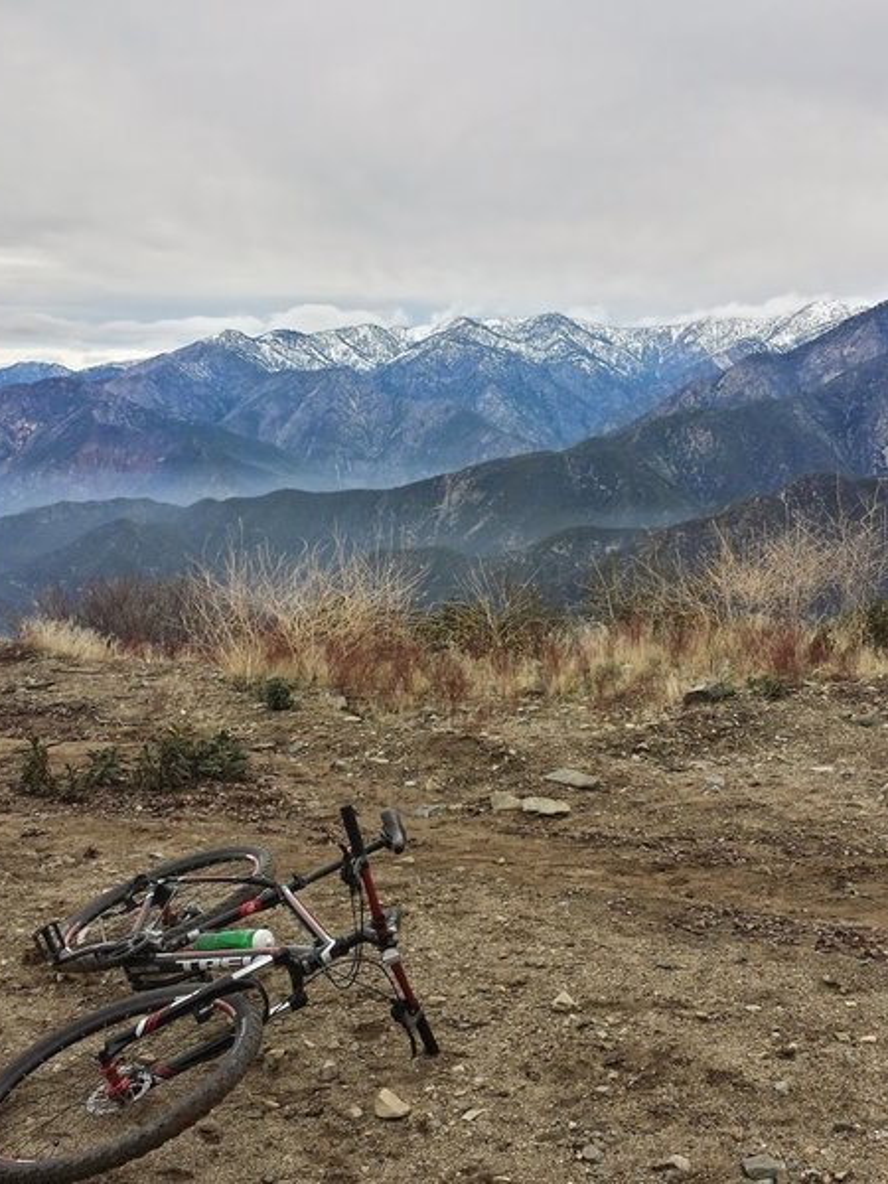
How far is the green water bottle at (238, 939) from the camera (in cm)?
371.5
